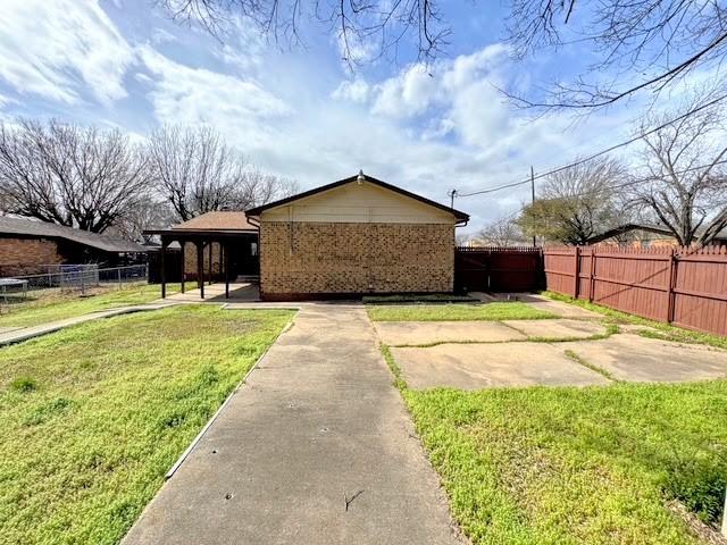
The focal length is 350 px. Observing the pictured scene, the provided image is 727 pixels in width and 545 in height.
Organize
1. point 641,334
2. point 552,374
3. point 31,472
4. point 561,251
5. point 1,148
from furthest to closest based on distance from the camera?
point 1,148 > point 561,251 > point 641,334 > point 552,374 > point 31,472

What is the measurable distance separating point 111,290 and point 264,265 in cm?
962

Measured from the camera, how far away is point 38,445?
3.10m

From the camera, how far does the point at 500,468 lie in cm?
269

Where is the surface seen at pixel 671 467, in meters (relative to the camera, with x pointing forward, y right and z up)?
(2.70, 2.40, -1.52)

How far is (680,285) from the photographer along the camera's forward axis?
7.98 m

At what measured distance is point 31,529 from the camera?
7.11 feet

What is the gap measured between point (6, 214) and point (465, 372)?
38897 millimetres

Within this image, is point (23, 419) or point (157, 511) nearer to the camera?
point (157, 511)

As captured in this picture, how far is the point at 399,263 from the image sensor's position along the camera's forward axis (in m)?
12.6

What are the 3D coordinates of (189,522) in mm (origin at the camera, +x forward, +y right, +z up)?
(2195, -1104, -1586)

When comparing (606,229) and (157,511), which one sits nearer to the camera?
(157,511)

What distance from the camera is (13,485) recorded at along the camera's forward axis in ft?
8.50

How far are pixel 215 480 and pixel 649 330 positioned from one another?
902cm

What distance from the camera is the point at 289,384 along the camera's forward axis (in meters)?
4.52

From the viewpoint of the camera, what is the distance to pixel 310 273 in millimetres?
12258

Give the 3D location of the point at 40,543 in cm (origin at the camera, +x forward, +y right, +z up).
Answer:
(206, -192, -161)

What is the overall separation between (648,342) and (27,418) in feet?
31.6

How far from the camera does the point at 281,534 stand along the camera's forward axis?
82.0 inches

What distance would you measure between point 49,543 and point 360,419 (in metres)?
2.38

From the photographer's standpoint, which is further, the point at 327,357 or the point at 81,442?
the point at 327,357

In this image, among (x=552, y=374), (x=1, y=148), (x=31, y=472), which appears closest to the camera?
(x=31, y=472)

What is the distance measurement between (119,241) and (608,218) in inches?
1585
